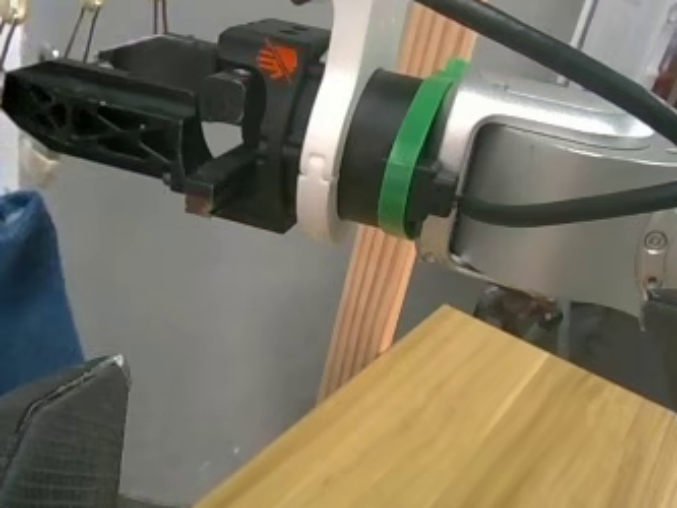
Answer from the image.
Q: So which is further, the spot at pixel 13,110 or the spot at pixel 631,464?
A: the spot at pixel 631,464
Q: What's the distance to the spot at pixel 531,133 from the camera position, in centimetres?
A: 22.4cm
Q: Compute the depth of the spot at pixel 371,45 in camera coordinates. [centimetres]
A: 23.3cm
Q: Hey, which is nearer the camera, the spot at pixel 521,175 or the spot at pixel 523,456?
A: the spot at pixel 521,175
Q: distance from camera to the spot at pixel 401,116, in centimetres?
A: 23.3cm
